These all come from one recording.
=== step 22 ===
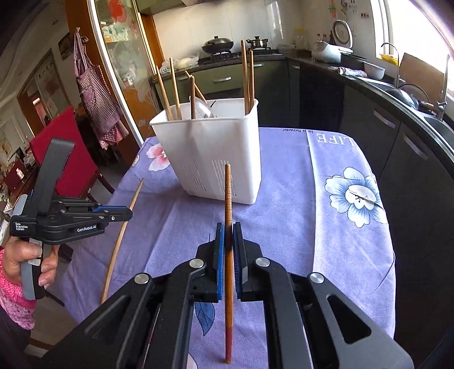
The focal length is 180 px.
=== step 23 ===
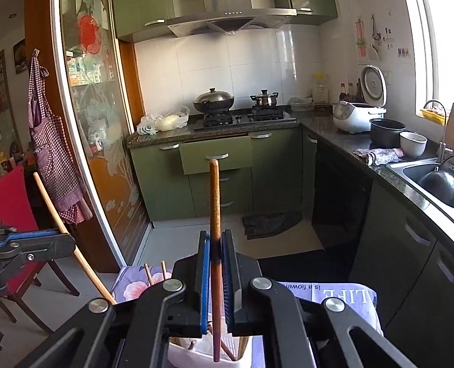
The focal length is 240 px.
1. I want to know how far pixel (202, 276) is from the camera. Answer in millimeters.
88
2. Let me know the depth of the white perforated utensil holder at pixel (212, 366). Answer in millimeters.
246
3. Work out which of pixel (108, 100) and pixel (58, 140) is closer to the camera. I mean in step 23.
pixel (58, 140)
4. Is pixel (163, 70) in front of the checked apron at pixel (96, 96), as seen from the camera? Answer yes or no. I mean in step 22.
no
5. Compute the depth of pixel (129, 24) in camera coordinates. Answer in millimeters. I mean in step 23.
1360
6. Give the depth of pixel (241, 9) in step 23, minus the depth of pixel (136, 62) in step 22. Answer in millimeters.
245
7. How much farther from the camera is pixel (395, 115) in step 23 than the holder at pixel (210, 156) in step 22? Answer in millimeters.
955
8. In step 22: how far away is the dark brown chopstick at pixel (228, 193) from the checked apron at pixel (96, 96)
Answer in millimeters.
1264
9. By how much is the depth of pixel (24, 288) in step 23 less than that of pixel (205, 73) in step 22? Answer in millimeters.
398
